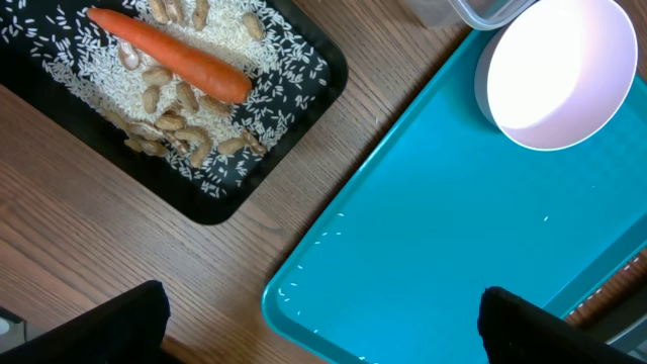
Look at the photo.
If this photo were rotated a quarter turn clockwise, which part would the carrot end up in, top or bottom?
top
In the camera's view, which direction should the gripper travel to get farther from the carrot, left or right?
right
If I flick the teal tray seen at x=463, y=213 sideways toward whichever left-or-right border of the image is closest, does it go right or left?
right
